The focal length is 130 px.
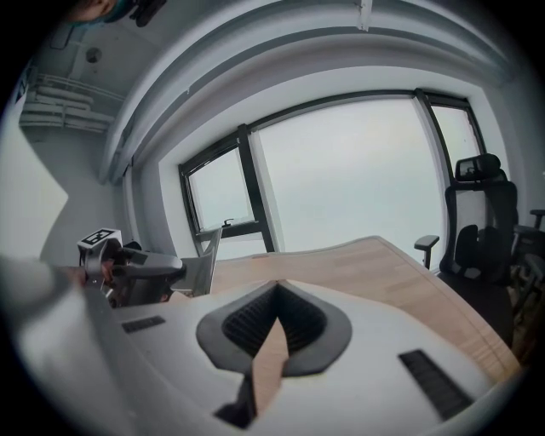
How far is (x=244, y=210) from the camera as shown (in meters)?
1.186

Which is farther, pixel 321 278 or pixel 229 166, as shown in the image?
pixel 229 166

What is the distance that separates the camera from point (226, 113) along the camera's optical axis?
778 millimetres

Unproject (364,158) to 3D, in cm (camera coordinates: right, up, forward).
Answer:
(69.2, 43.6, 81.8)

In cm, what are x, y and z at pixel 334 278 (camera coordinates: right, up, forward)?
(19.9, -21.1, 38.0)

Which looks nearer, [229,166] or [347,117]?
[347,117]

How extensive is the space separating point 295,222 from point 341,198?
408mm

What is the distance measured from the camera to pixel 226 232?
3.967 feet

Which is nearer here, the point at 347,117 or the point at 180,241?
the point at 347,117

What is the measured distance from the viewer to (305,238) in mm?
1055

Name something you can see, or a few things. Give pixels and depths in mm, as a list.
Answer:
- plate [204, 262]: 166 mm

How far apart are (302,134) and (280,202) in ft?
1.943

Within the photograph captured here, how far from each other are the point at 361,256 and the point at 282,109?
116.1cm

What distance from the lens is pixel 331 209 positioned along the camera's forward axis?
955 mm

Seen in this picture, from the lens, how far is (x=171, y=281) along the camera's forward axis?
0.141 m

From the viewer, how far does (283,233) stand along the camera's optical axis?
3.634 feet

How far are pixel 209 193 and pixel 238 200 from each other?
1.214ft

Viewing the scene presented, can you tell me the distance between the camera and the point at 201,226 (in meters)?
1.358
